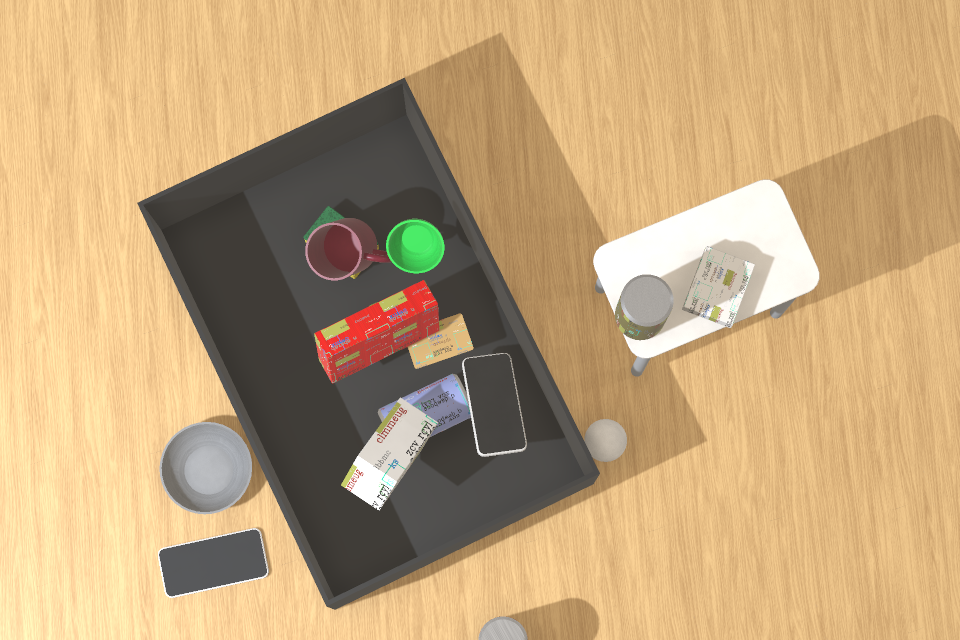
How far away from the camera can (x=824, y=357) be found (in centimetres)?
302.4

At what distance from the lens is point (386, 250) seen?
2914 millimetres

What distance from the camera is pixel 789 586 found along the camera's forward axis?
297.3 cm

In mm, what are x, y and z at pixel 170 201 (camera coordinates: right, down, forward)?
(-424, -162, 2932)

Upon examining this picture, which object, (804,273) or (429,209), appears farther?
(429,209)

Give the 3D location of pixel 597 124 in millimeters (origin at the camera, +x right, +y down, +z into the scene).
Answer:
(169, -281, 3078)

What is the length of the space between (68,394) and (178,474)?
0.196m

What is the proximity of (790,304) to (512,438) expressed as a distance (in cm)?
42.2

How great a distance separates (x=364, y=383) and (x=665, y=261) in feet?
1.610

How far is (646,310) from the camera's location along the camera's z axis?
104.68 inches

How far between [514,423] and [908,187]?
26.32 inches

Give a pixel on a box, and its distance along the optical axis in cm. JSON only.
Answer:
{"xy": [389, 453], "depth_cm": 282.3}

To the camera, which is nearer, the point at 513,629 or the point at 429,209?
the point at 513,629

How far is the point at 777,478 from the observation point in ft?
9.832

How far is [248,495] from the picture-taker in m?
2.993

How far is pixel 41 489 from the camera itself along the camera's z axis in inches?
117.89

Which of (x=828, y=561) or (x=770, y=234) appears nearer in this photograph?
(x=770, y=234)

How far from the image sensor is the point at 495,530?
9.688 feet
